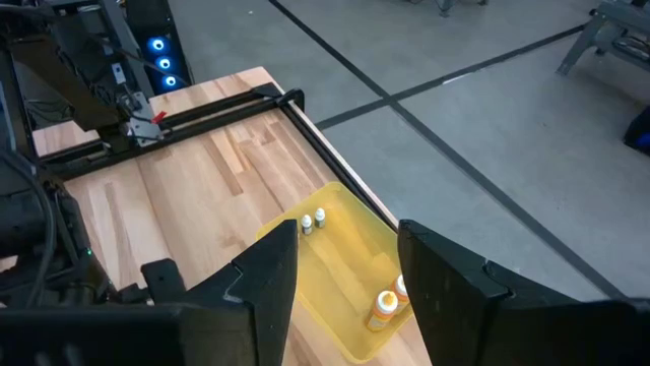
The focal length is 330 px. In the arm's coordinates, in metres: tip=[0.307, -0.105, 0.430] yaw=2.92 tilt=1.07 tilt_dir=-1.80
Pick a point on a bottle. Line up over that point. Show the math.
Bottle: pixel (384, 306)
Where the gripper would land: below the image
Error right in the image ≈ 0.073 m
Error up in the image ≈ 0.103 m
Image right, in the arm's axes = (cos(yaw), sin(yaw)) = (cos(2.92), sin(2.92)) = (-0.976, 0.220)
Image up, in the arm's axes = (-sin(yaw), cos(yaw)) = (-0.220, -0.976)
Move = error right * image right + error up * image up = 0.073 * (-0.976, 0.220) + 0.103 * (-0.220, -0.976) = (-0.094, -0.084) m
New position = tip + move = (0.307, -0.105) + (-0.094, -0.084) = (0.213, -0.189) m
Distance to move = sqrt((-0.094)^2 + (-0.084)^2) = 0.126 m
Lined up to begin with (within 0.02 m)? 0.126 >= 0.02, so no
